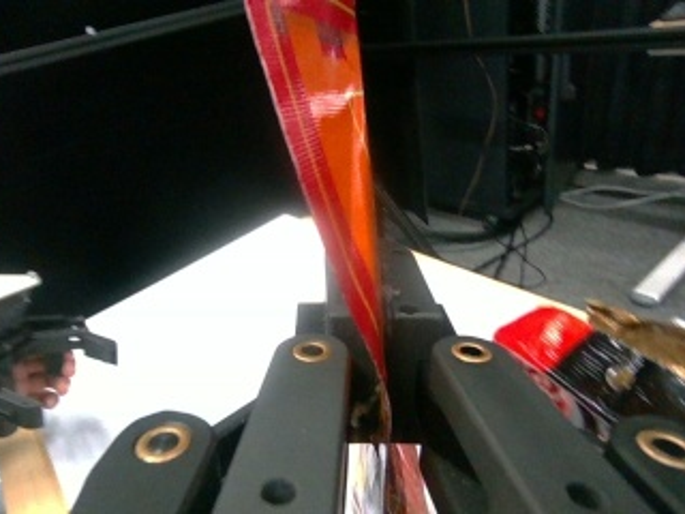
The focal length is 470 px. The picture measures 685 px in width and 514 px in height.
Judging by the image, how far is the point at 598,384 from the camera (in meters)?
0.210

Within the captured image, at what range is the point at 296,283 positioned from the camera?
2.228 ft

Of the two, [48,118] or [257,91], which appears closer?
[48,118]

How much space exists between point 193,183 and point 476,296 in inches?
43.46

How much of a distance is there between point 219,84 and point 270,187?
39.8cm

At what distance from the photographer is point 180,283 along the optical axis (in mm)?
735

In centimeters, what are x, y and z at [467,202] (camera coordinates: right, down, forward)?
(46.0, -20.2, 174.3)

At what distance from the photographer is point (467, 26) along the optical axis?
4.738 feet

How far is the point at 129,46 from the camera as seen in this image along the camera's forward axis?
3.937ft

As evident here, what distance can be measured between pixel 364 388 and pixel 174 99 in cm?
143.4

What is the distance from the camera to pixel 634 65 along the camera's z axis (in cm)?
186.6

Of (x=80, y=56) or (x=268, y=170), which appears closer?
(x=80, y=56)

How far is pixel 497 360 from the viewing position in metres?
0.070

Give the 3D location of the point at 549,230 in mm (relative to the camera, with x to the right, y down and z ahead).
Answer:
(806, -105, 1861)

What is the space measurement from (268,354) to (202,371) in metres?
0.082

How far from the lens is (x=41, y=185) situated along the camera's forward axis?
3.758ft

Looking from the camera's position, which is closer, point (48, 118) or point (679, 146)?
point (48, 118)

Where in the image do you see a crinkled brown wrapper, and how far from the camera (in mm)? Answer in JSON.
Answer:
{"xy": [636, 375], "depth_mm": 204}
